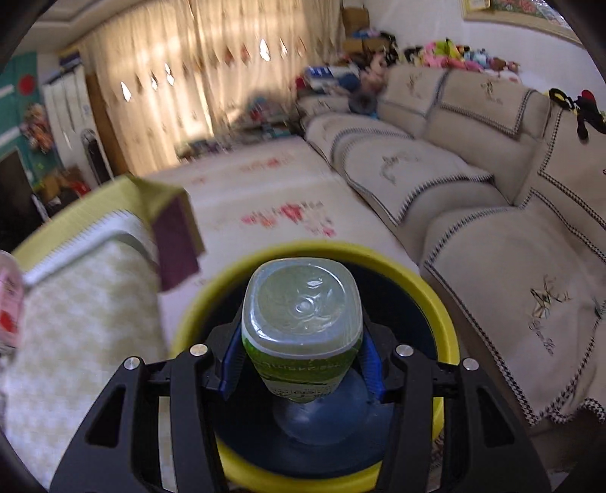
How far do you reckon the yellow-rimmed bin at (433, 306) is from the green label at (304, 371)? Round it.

15 centimeters.

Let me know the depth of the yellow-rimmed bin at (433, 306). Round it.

18 centimeters.

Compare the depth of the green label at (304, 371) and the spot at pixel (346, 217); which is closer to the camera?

The green label at (304, 371).

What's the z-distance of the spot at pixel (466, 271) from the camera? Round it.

51 centimeters.

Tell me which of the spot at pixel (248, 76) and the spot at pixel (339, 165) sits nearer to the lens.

The spot at pixel (339, 165).

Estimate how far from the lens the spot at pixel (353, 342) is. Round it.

8 centimeters.

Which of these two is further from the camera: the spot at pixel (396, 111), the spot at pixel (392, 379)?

The spot at pixel (396, 111).

